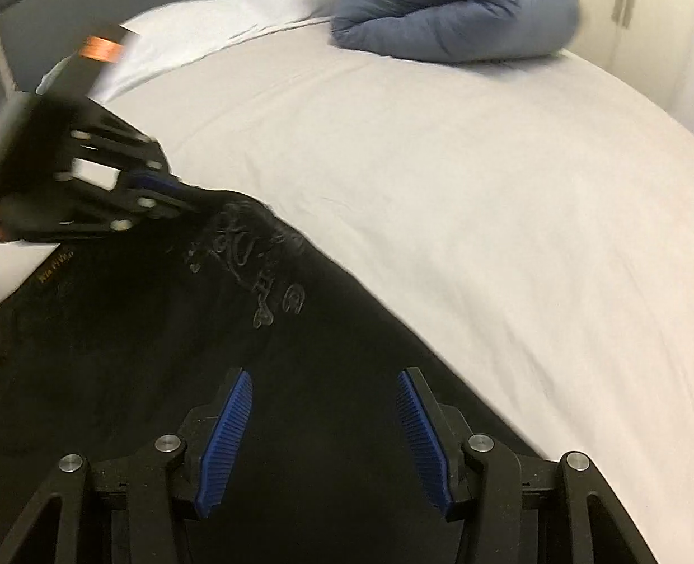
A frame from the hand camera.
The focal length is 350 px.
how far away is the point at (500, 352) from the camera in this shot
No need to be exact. 281 mm
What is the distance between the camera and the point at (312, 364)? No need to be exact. 253 mm
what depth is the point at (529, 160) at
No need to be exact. 471 mm
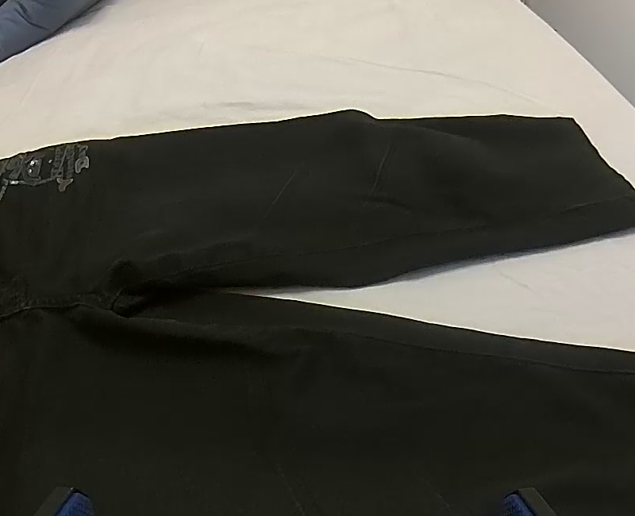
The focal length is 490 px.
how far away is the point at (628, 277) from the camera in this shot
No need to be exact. 412 mm
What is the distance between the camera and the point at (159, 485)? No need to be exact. 259 mm
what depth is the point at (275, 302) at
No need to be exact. 353 mm
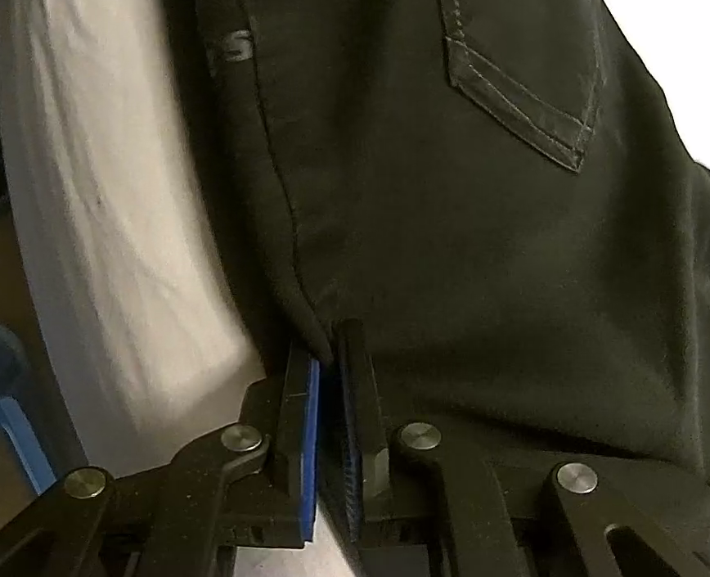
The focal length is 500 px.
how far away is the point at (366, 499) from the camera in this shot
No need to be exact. 68 mm
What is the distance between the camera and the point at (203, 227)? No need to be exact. 97 mm
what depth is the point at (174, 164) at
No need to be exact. 95 mm
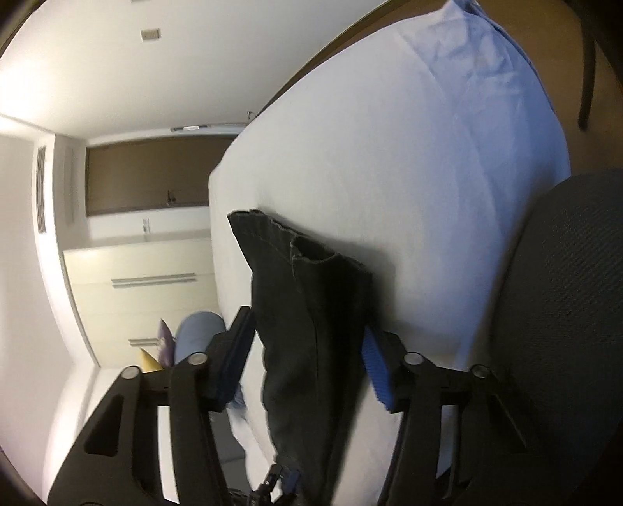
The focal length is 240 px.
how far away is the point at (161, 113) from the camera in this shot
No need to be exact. 2107 mm
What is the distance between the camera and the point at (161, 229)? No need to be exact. 2933 mm
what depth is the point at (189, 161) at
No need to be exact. 3005 mm
